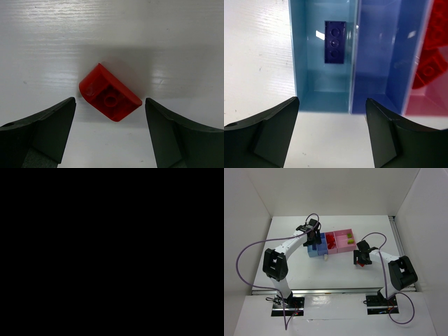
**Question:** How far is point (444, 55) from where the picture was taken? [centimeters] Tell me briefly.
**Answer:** The z-distance from the camera to point (444, 55) is 20.9 centimetres.

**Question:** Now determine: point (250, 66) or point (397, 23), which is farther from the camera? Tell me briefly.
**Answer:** Comparing point (397, 23) and point (250, 66), the more distant object is point (250, 66).

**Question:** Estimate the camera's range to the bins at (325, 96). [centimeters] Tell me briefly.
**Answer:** The camera sees the bins at (325, 96) at a depth of 23.6 centimetres.

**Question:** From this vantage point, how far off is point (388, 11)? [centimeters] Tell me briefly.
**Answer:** Point (388, 11) is at a depth of 20.6 centimetres.

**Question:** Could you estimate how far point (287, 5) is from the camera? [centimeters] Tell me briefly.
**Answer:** The z-distance from the camera to point (287, 5) is 20.8 centimetres.

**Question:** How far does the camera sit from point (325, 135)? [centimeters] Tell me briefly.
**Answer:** Along the camera's viewing axis, point (325, 135) is 29.7 centimetres out.

